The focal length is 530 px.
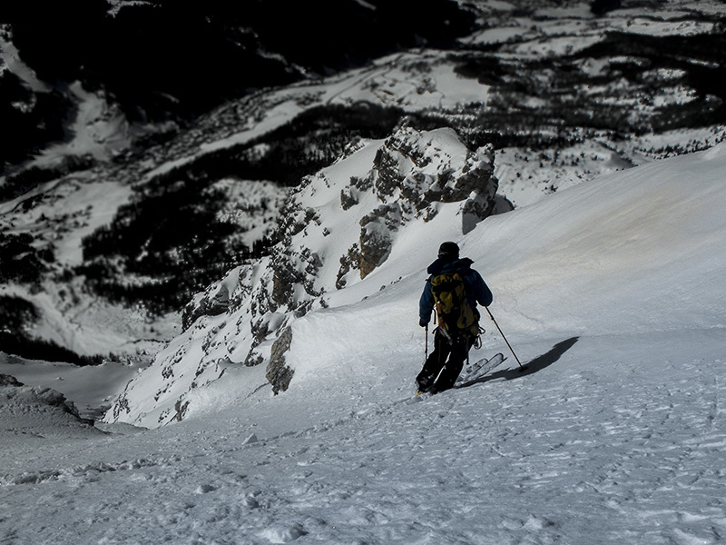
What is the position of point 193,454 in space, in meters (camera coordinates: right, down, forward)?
(-2.57, 2.76, 8.01)

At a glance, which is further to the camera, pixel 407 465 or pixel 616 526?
pixel 407 465

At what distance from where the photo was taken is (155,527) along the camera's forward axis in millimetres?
4406

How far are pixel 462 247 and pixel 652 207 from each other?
917cm

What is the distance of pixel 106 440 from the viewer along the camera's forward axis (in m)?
12.8

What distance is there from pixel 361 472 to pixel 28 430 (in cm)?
1693

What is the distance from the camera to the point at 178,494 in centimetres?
531

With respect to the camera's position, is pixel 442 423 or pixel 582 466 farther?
pixel 442 423

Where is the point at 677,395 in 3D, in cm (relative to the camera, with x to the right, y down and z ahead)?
(333, 130, 560)

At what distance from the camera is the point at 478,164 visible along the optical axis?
1529 inches

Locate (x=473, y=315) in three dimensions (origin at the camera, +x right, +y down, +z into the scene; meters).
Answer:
(1.88, 0.73, 9.00)

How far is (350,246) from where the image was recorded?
174 feet

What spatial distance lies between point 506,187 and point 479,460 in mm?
66587

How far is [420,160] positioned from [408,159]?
2.26 m

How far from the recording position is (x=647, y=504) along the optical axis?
137 inches

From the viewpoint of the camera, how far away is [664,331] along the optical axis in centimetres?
857

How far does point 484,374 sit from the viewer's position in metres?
9.73

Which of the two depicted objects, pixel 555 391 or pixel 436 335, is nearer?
pixel 555 391

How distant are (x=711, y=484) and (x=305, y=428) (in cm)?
666

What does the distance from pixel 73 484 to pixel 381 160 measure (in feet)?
170

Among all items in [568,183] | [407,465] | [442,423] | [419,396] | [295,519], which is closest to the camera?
[295,519]

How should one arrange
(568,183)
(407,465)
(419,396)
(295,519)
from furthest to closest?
(568,183) > (419,396) > (407,465) > (295,519)

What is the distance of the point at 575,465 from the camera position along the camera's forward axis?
4398 millimetres
